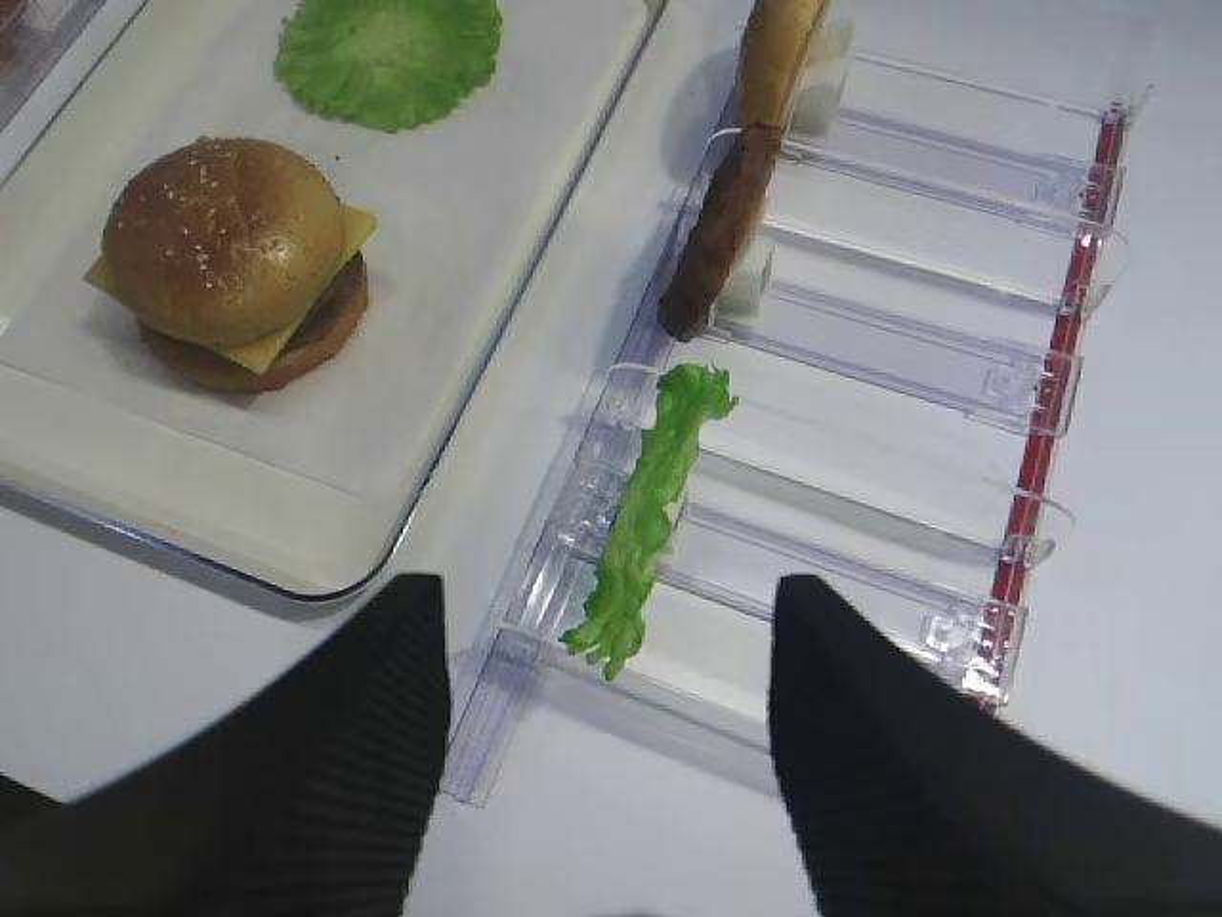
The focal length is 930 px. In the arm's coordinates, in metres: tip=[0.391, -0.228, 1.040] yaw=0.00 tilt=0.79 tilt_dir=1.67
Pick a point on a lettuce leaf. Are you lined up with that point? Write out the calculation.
Lettuce leaf: pixel (653, 501)
Where the gripper would land if it went straight down: (669, 755)
Gap right in the picture ~ -0.001 m
Gap up in the picture ~ 0.066 m
Picture right, in the arm's axes = (cos(yaw), sin(yaw)) = (cos(0.00), sin(0.00)) = (1.000, 0.000)
Picture up, in the arm's axes = (-sin(yaw), cos(yaw)) = (0.000, 1.000)
Move = gap right * picture right + gap up * picture up = -0.001 * (1.000, 0.000) + 0.066 * (0.000, 1.000) = (-0.001, 0.066) m
Target = tip + move = (0.391, -0.228) + (-0.001, 0.066) = (0.390, -0.162) m
Length of the move = sqrt((-0.001)**2 + 0.066**2) = 0.066 m
Lined up (within 0.02 m)? 0.066 >= 0.02, so no
